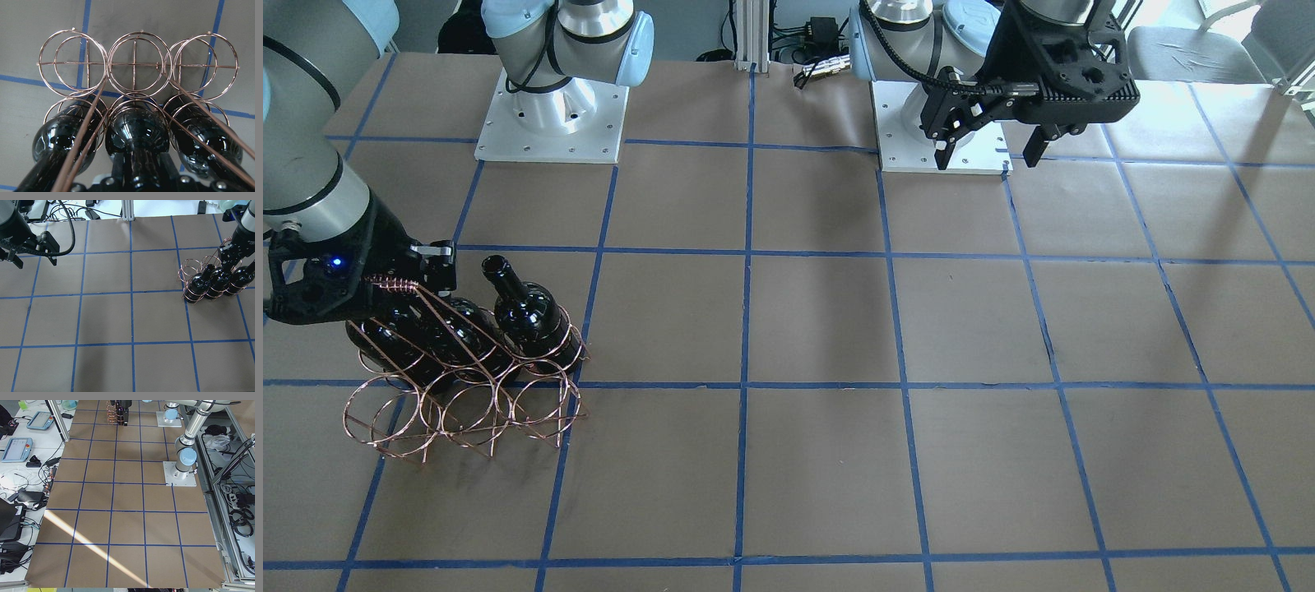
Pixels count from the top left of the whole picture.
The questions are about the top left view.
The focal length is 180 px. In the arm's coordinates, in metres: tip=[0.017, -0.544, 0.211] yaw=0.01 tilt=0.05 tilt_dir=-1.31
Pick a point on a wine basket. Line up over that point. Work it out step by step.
Wine basket: pixel (135, 63)
Spot straight below the gripper: (133, 110)
Offset right in the image ≈ 0.005 m
Offset up in the image ≈ 0.093 m
Image right, in the arm's axes = (cos(yaw), sin(yaw)) = (cos(0.01), sin(0.01)) = (1.000, 0.010)
Image up, in the arm's axes = (-sin(yaw), cos(yaw)) = (-0.010, 1.000)
Move = offset right · image right + offset up · image up = 0.005 · (1.000, 0.010) + 0.093 · (-0.010, 1.000) = (0.004, 0.093) m
New position = tip + move = (0.017, -0.544) + (0.004, 0.093) = (0.021, -0.451) m
Distance to move = √(0.004² + 0.093²) = 0.093 m
Lined up before the move (within 0.02 m)? 0.093 ≥ 0.02, so no
